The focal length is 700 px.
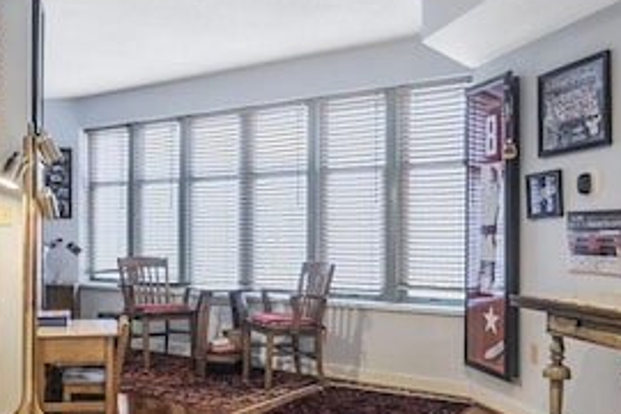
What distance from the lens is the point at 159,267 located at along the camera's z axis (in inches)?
254

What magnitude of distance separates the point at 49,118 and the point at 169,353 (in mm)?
2832

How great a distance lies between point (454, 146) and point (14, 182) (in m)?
3.31

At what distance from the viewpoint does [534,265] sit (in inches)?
180

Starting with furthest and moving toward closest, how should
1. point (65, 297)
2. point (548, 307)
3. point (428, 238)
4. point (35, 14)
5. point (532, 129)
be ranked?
1. point (65, 297)
2. point (428, 238)
3. point (532, 129)
4. point (35, 14)
5. point (548, 307)

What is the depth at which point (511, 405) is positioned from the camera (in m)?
4.69

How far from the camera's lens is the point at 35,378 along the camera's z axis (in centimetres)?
357

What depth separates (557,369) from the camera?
132 inches

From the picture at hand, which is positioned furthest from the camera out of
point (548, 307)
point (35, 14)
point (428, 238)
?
point (428, 238)

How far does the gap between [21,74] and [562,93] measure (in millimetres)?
3056

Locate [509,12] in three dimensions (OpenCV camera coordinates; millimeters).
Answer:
(1005, -1029, 3950)

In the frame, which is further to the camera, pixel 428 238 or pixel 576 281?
pixel 428 238

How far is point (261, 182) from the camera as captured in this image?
6.37m

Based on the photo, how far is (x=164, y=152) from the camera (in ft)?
22.5

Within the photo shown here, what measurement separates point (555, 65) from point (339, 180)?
211 centimetres

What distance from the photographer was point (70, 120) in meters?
7.19

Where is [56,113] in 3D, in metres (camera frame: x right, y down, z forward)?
(-2.75, -1.01, 7.13)

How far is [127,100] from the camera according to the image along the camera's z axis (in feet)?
22.8

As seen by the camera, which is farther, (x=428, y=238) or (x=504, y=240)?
(x=428, y=238)

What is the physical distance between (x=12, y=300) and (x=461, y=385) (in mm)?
3227

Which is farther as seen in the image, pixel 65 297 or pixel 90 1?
pixel 65 297

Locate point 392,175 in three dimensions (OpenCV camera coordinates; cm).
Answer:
(60, -25, 577)

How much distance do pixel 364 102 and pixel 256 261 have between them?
1711mm
